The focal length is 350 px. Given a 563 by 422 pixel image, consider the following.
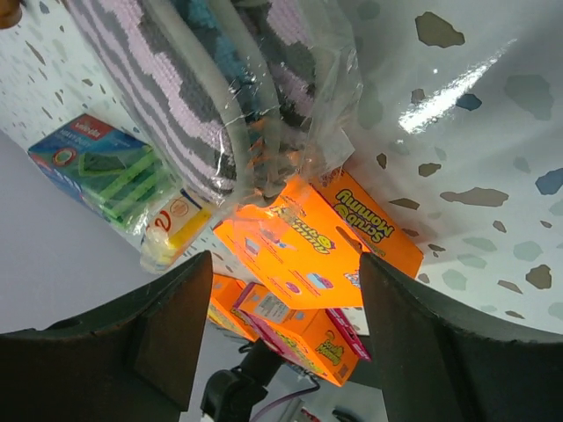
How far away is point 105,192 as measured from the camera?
32.3cm

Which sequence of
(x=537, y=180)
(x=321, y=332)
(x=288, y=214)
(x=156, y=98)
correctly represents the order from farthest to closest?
(x=321, y=332) > (x=288, y=214) > (x=537, y=180) > (x=156, y=98)

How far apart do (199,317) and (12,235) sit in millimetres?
830

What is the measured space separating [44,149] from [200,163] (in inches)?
12.52

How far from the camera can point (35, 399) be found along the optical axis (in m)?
0.05

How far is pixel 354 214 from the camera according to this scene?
0.20m

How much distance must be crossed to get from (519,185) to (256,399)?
0.55 metres

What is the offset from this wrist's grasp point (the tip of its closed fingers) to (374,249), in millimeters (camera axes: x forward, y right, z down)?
(55, 52, 2)

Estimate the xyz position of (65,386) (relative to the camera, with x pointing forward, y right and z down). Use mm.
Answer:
(56, -36, 28)

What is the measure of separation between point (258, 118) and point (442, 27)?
78 millimetres

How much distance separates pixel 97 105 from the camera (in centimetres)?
35.6

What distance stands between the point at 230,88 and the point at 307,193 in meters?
0.08

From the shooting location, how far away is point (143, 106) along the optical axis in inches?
5.51

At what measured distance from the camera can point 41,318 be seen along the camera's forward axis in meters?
0.72

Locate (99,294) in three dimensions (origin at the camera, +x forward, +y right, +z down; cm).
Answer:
(78.1, -42.9, 17.9)

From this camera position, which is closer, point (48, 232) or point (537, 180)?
point (537, 180)

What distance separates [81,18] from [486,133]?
178 mm

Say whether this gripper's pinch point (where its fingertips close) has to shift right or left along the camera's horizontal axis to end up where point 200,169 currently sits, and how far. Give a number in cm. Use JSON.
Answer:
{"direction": "left", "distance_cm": 3.2}

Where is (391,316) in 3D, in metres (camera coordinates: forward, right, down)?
(0.103, 0.031, 0.030)

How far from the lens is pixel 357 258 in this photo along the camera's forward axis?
19.4cm

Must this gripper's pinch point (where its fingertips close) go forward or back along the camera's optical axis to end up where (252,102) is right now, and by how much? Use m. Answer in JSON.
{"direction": "back", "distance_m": 0.035}

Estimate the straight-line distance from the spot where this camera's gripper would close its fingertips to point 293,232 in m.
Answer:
0.07

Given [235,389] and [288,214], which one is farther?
[235,389]

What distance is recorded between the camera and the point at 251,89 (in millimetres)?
113

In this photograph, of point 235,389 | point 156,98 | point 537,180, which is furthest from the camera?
point 235,389

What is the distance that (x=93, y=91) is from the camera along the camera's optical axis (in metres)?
0.34

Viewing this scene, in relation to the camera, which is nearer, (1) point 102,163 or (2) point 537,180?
(2) point 537,180
